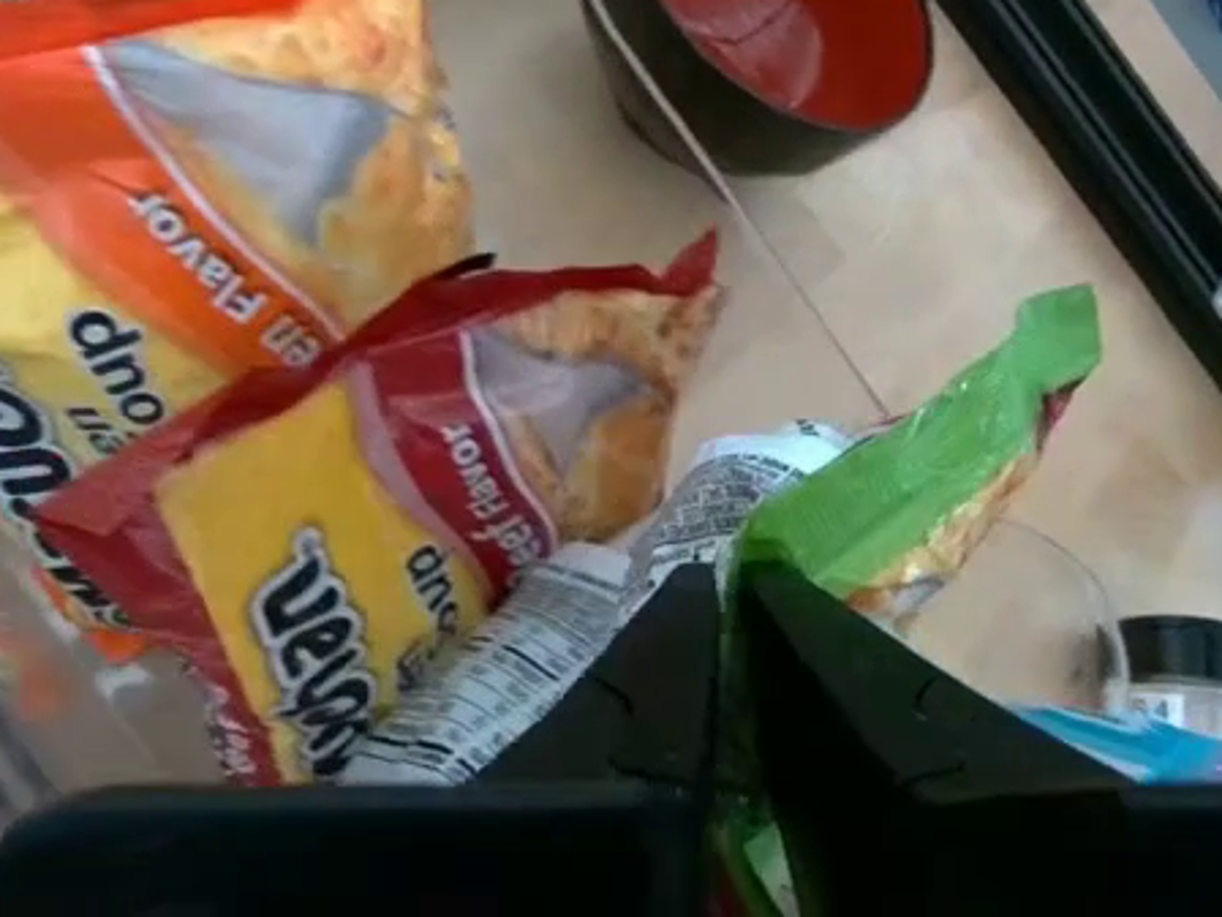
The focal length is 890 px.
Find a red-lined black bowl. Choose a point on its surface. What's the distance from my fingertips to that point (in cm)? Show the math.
Where the fingertips would meet: at (717, 590), depth ≈ 11.0 cm
Red-lined black bowl: at (771, 23), depth ≈ 28.3 cm
Ahead = object depth - fingertip depth = 28.3 - 11.0 = 17.3 cm
Right of the fingertips ≈ 3.4 cm
Down from the fingertips ≈ -15.2 cm
Straight-line distance = √(ahead² + right² + down²) = √(17.3² + 3.4² + (-15.2)²) = 23.3 cm
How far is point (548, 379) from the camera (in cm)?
14.6
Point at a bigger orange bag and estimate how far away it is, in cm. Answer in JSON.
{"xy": [112, 186], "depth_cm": 12.0}
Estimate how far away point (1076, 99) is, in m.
0.397
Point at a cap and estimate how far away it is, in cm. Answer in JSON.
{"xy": [1187, 646], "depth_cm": 29.5}
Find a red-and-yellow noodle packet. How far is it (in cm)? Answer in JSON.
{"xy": [306, 531], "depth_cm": 12.5}
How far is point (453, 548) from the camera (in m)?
0.143
